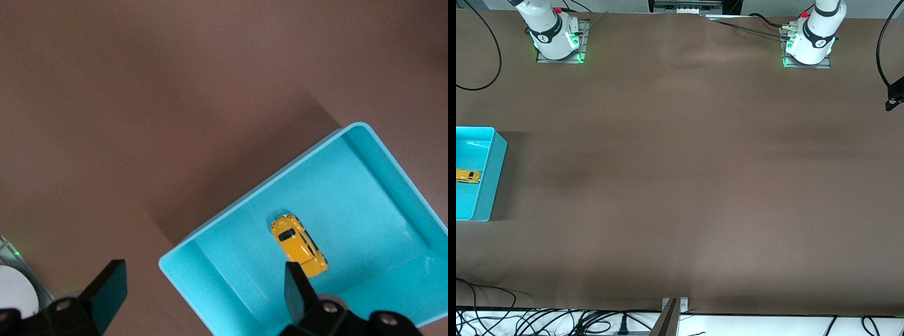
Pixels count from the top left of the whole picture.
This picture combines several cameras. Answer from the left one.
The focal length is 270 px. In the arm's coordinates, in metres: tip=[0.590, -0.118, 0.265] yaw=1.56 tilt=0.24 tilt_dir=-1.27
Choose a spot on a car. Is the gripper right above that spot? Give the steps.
Car: at (299, 245)
Going straight down, the gripper lands at: (255, 176)
Offset right in the picture: about 0.067 m
Offset up in the picture: about -0.093 m
Picture right, in the arm's axes = (cos(yaw), sin(yaw)) = (cos(1.56), sin(1.56)) = (0.011, 1.000)
Picture up, in the arm's axes = (-sin(yaw), cos(yaw)) = (-1.000, 0.011)
Move = offset right * picture right + offset up * picture up = 0.067 * (0.011, 1.000) + (-0.093) * (-1.000, 0.011) = (0.094, 0.066) m
Goal = tip + move = (0.590, -0.118) + (0.094, 0.066) = (0.684, -0.052) m
Length of the move = sqrt(0.094^2 + 0.066^2) = 0.115 m
Lined up (within 0.02 m)? 0.115 >= 0.02, so no
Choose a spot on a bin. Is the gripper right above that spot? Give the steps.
Bin: at (209, 279)
Going straight down, the gripper lands at: (255, 176)
Offset right in the picture: about -0.069 m
Offset up in the picture: about -0.168 m
Picture right, in the arm's axes = (cos(yaw), sin(yaw)) = (cos(1.56), sin(1.56)) = (0.011, 1.000)
Picture up, in the arm's axes = (-sin(yaw), cos(yaw)) = (-1.000, 0.011)
Move = offset right * picture right + offset up * picture up = -0.069 * (0.011, 1.000) + (-0.168) * (-1.000, 0.011) = (0.167, -0.071) m
Goal = tip + move = (0.590, -0.118) + (0.167, -0.071) = (0.757, -0.189) m
Length of the move = sqrt(0.167^2 + (-0.071)^2) = 0.181 m
Lined up (within 0.02 m)? 0.181 >= 0.02, so no
